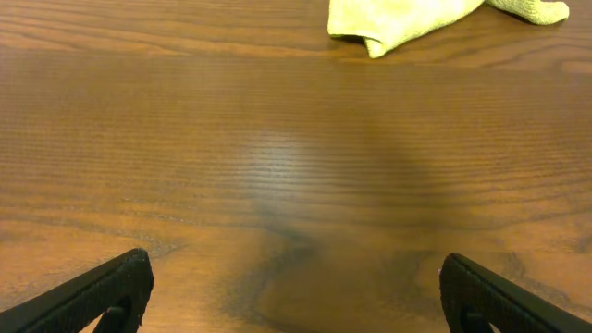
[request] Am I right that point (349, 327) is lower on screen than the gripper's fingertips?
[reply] Yes.
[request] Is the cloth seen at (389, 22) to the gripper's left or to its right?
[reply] Right.
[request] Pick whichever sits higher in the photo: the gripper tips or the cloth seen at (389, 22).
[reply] The cloth seen at (389, 22).
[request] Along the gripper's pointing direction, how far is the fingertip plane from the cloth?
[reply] 24.4 cm.
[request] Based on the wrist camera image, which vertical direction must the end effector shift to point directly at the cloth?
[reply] Up.
